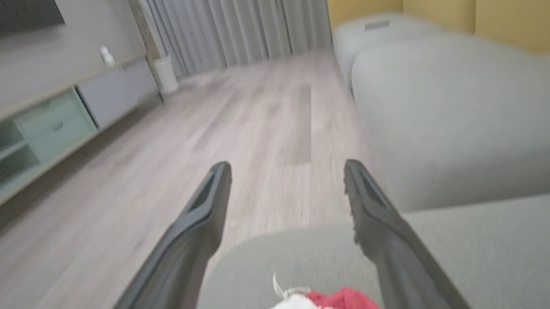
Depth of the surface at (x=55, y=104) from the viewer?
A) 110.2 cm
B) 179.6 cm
B

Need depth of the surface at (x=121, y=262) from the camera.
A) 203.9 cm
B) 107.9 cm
B

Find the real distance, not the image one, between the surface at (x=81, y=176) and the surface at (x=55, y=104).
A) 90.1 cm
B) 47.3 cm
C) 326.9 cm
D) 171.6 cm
B

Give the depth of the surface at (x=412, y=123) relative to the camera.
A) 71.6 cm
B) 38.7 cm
A

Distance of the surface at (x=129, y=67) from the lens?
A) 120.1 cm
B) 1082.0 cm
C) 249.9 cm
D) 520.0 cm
C

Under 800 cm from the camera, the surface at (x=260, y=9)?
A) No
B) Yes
B

